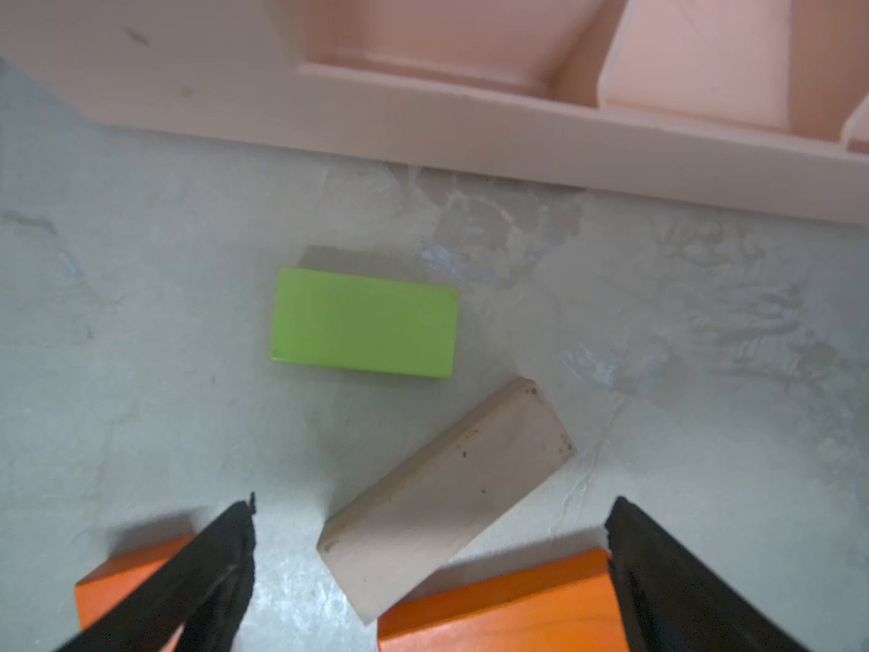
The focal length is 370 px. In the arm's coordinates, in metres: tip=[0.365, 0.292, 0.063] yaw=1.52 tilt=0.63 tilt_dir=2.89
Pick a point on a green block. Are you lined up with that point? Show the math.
Green block: at (357, 323)
Going straight down, the gripper lands at: (423, 499)
Gap right in the image ≈ -0.024 m
Gap up in the image ≈ 0.055 m
Image right, in the arm's axes = (cos(yaw), sin(yaw)) = (cos(1.52), sin(1.52)) = (0.051, 0.999)
Image up, in the arm's axes = (-sin(yaw), cos(yaw)) = (-0.999, 0.051)
Move = gap right × image right + gap up × image up = -0.024 × (0.051, 0.999) + 0.055 × (-0.999, 0.051) = (-0.056, -0.021) m
Target = tip + move = (0.365, 0.292) + (-0.056, -0.021) = (0.309, 0.271) m
Length of the move = √((-0.056)² + (-0.021)²) = 0.060 m
Lined up (within 0.02 m)? 0.060 ≥ 0.02, so no
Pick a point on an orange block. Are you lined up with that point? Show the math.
Orange block: at (539, 609)
Going straight down, the gripper lands at: (423, 499)
Gap right in the image ≈ 0.042 m
Gap up in the image ≈ -0.036 m
Image right, in the arm's axes = (cos(yaw), sin(yaw)) = (cos(1.52), sin(1.52)) = (0.051, 0.999)
Image up, in the arm's axes = (-sin(yaw), cos(yaw)) = (-0.999, 0.051)
Move = gap right × image right + gap up × image up = 0.042 × (0.051, 0.999) + (-0.036) × (-0.999, 0.051) = (0.038, 0.040) m
Target = tip + move = (0.365, 0.292) + (0.038, 0.040) = (0.403, 0.332) m
Length of the move = √(0.038² + 0.040²) = 0.055 m
Lined up (within 0.02 m)? 0.055 ≥ 0.02, so no
